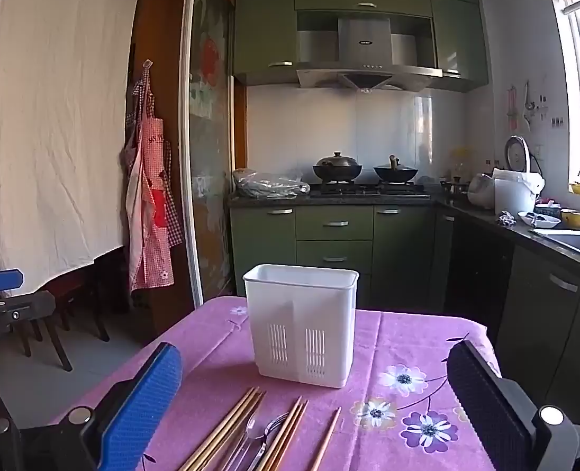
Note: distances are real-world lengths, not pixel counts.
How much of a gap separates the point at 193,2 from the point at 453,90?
6.450ft

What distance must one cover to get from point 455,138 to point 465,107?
28.6 centimetres

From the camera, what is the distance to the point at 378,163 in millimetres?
2344

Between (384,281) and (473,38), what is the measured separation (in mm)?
1840

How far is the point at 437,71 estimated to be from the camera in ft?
5.598

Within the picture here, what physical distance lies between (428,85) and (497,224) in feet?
4.520

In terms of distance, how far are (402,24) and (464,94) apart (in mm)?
751

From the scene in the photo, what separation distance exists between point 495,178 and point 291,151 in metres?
1.485

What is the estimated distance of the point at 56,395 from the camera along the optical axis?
1.233m

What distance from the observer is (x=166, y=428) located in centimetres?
33.9

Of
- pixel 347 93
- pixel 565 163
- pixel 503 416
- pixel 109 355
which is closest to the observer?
pixel 503 416

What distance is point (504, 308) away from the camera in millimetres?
1038

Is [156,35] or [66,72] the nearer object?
[66,72]

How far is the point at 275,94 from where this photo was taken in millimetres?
2322

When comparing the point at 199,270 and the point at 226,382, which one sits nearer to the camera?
the point at 226,382

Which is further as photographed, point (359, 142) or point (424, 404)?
point (359, 142)

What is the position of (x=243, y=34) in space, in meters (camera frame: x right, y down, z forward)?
(-0.326, -1.346, 1.872)

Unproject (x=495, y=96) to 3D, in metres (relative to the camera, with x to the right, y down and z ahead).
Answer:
(1.359, -0.975, 1.741)

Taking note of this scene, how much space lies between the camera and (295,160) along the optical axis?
2389 millimetres

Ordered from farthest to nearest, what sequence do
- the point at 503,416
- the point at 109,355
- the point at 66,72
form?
the point at 109,355
the point at 66,72
the point at 503,416

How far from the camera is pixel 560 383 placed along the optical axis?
0.633 meters

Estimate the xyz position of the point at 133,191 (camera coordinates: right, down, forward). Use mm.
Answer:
(-698, -202, 1331)

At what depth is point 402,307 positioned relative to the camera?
6.710 feet
